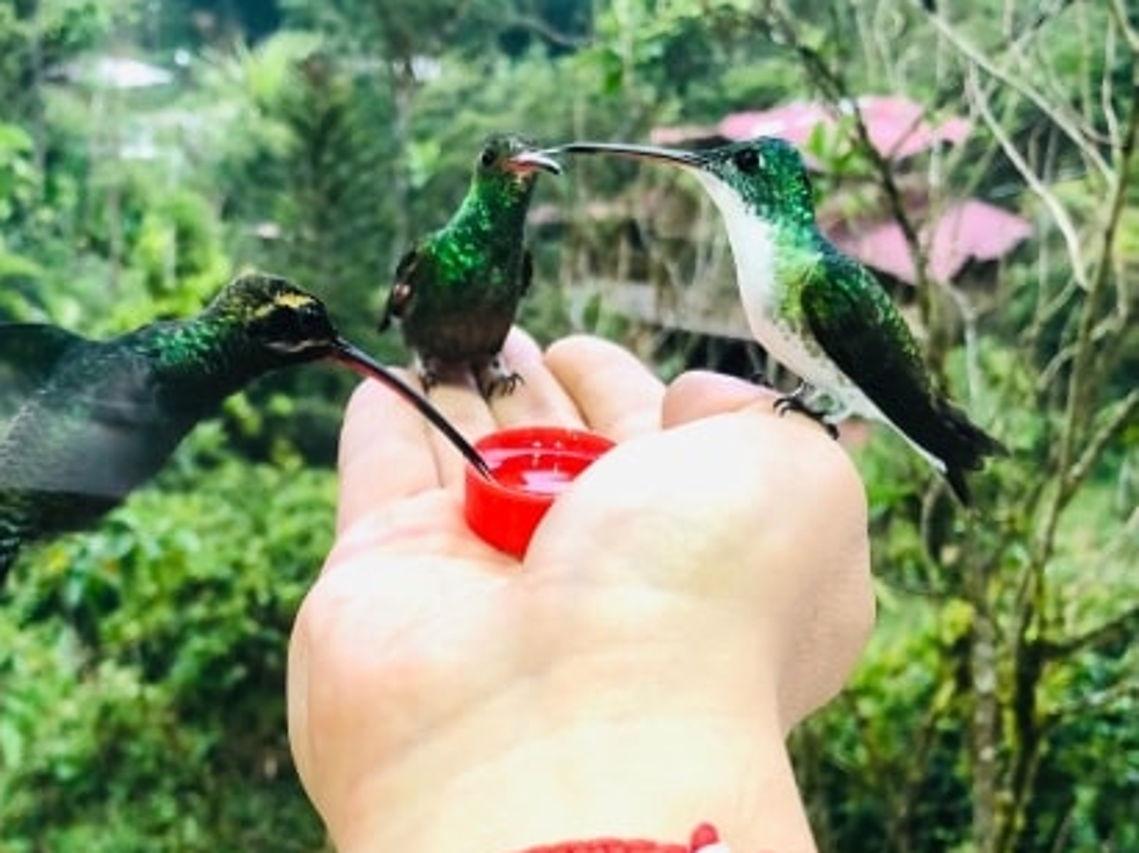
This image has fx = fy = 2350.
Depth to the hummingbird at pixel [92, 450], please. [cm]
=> Approximately 34.1 centimetres.
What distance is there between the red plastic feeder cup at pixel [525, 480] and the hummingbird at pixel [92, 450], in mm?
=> Approximately 76 millimetres.
